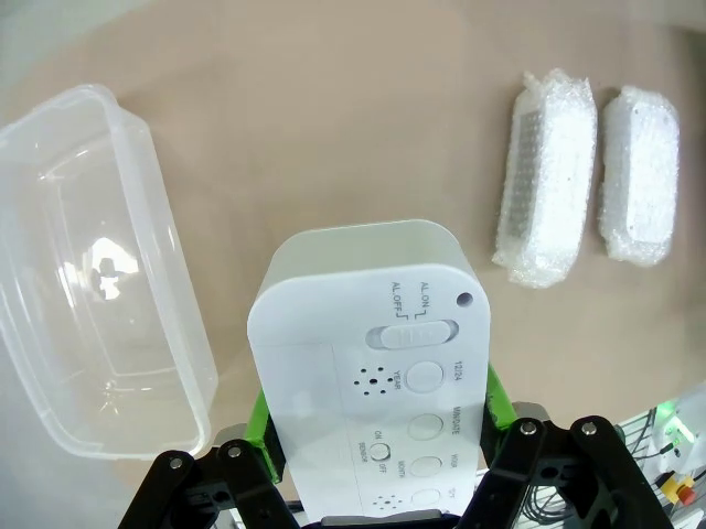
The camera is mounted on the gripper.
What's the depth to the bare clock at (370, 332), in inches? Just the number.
4.2

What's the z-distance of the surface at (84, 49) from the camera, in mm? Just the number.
320

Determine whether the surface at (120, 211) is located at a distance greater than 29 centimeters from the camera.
yes

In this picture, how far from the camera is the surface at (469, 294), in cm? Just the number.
10.4

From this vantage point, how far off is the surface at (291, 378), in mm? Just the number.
112

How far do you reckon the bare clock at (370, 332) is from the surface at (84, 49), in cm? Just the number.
45.1

